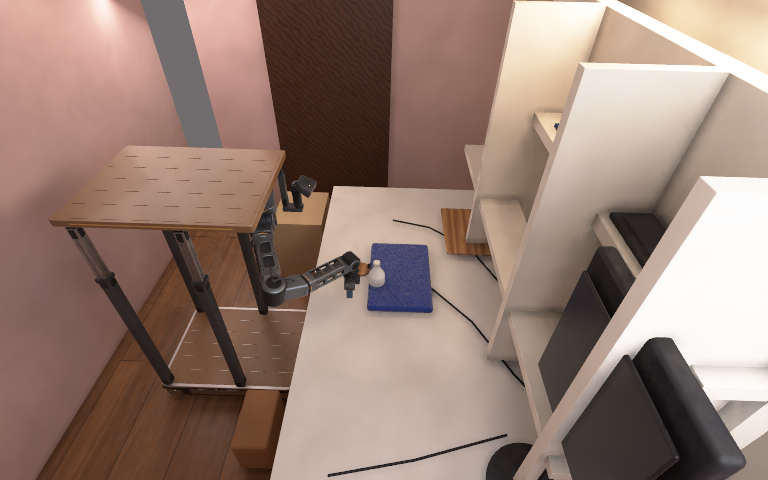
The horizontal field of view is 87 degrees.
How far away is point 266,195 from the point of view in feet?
5.365

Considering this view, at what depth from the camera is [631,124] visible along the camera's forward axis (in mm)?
1038

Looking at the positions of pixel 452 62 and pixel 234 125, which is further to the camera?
pixel 234 125

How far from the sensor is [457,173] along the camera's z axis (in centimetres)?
342.7

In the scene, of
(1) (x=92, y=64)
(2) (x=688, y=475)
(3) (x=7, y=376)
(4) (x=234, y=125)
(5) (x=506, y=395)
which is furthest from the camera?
(4) (x=234, y=125)

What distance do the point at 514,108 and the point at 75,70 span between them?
2.310 meters

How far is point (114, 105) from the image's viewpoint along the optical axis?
8.206ft

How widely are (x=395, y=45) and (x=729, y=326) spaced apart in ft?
8.484

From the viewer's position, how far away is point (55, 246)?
6.853 feet

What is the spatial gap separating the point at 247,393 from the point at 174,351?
0.795 metres

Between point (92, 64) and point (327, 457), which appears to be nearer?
point (327, 457)

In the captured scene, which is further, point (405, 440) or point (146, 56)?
point (146, 56)

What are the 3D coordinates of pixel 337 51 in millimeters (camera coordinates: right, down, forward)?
(-316, -1280, 2736)

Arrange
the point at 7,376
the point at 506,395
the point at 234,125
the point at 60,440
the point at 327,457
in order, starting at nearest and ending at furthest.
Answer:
the point at 327,457 < the point at 506,395 < the point at 7,376 < the point at 60,440 < the point at 234,125

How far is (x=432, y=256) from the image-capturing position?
7.380 ft

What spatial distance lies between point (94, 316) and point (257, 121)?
5.724ft

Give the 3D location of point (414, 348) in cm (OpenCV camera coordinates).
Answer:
(13.6, 48.3, 179.4)

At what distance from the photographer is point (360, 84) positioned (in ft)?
9.440

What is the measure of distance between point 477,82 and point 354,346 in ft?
7.001

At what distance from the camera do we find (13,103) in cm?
183.1

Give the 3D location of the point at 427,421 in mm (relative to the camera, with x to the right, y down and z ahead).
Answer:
(167, 697, 1547)

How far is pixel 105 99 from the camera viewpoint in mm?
2421

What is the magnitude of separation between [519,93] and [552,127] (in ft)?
0.688
